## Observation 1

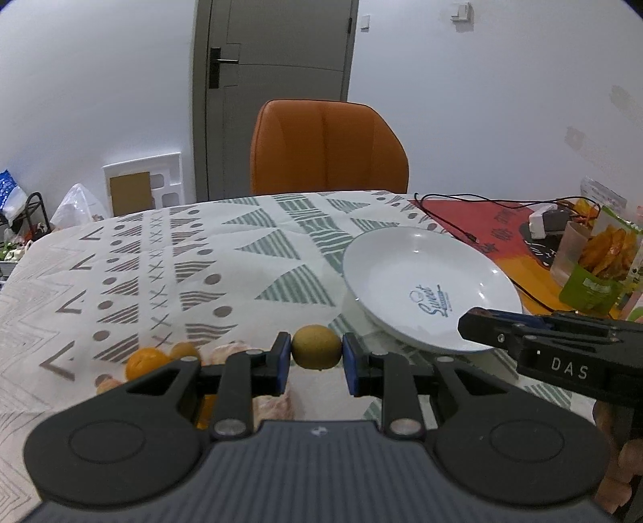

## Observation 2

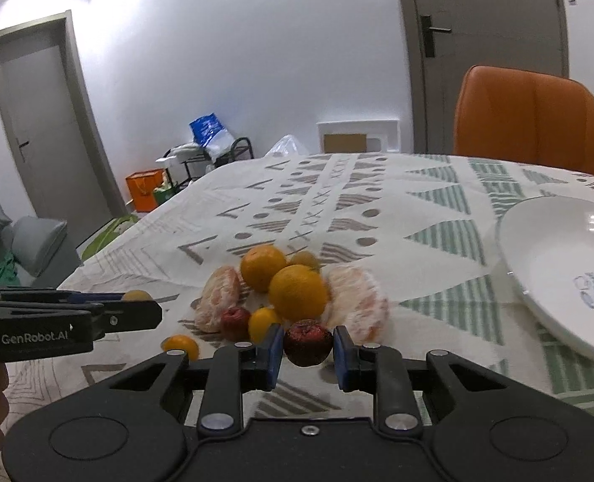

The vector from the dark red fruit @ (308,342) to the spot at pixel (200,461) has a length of 82 millimetres.
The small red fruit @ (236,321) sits 210 millimetres from the camera.
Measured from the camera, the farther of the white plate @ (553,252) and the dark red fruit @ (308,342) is the white plate.
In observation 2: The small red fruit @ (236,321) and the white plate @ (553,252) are 275 millimetres apart.
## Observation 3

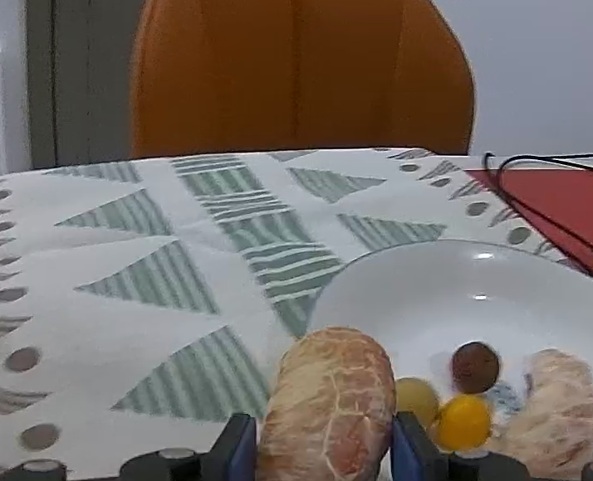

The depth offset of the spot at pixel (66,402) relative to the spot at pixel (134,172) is -206 millimetres.
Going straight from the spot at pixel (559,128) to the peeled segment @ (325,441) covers 1075 millimetres.
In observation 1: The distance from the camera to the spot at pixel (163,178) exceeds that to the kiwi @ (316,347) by 1305 millimetres.
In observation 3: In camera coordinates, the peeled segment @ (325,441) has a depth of 129 millimetres.
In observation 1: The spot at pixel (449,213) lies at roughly 562 millimetres from the camera.
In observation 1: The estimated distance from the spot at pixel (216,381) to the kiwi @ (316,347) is 55 millimetres.
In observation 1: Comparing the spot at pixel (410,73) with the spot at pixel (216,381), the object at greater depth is the spot at pixel (410,73).
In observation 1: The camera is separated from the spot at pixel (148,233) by 382 millimetres.
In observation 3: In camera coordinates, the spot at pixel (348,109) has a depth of 826 millimetres.
